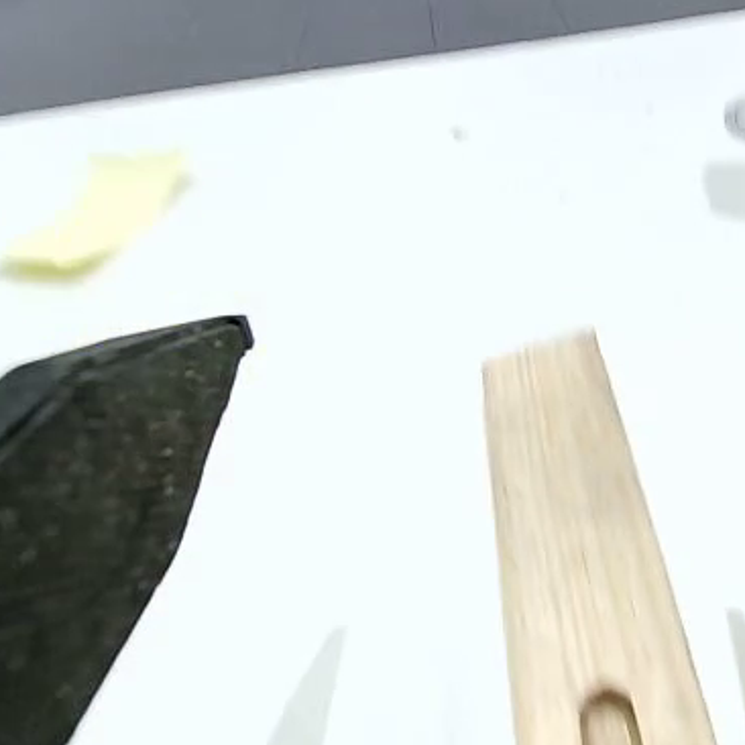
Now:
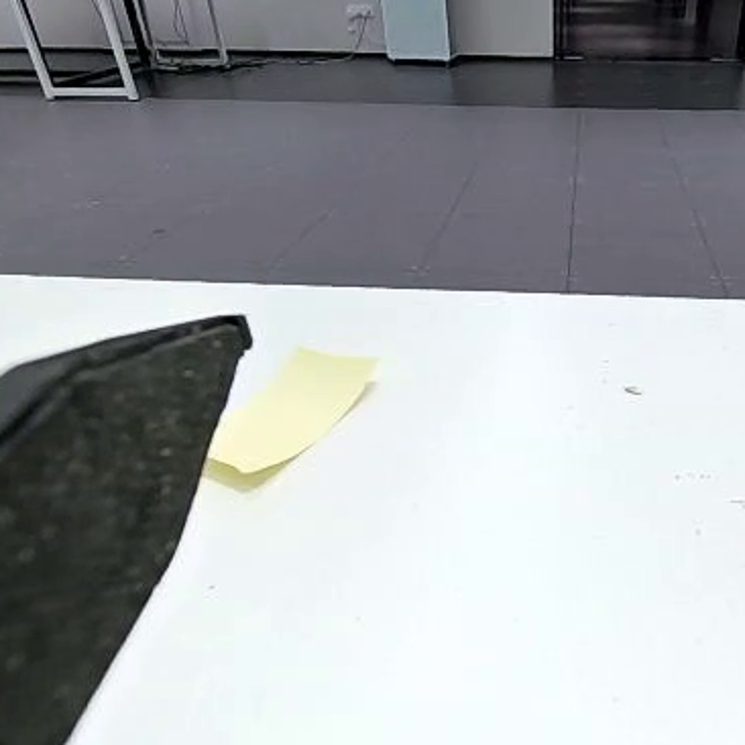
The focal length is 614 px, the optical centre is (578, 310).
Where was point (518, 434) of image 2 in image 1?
[347, 190]
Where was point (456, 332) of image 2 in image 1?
[271, 117]
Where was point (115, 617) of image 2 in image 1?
on the gripper
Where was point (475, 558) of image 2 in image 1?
[314, 289]
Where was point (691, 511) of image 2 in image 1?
[518, 218]
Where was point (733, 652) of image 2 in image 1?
[556, 305]
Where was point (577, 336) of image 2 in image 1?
[401, 100]
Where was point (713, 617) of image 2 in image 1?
[538, 286]
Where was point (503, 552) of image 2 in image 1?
[341, 279]
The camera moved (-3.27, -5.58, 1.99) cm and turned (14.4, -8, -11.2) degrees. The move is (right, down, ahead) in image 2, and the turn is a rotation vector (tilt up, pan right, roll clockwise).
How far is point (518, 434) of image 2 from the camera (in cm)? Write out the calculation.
In image 1: (347, 190)
Lens distortion: small
Corrected for the turn = (347, 190) rotated by (-14.4, 8, 11.2) degrees = (456, 315)
Parallax in y = 315 - 434 = -119 px
Pixels from centre = 315 - 310 = 5 px
Depth = (focal length * move down - pixels from centre * move ahead) / parallax = (614 * (-5.58) - 5 * 1.99) / (-119) = (-3426.12 - 9.95) / (-119) = -3436.07 / (-119) = 28.9 cm
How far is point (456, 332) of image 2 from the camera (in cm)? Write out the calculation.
In image 1: (271, 117)
Lens distortion: small
Corrected for the turn = (271, 117) rotated by (-14.4, 8, 11.2) degrees = (408, 241)
Parallax in y = 241 - 332 = -91 px
Pixels from centre = 241 - 310 = -69 px
Depth = (focal length * move down - pixels from centre * move ahead) / parallax = (614 * (-5.58) - (-69) * 1.99) / (-91) = (-3426.12 - (-137.31)) / (-91) = -3288.81 / (-91) = 36.1 cm
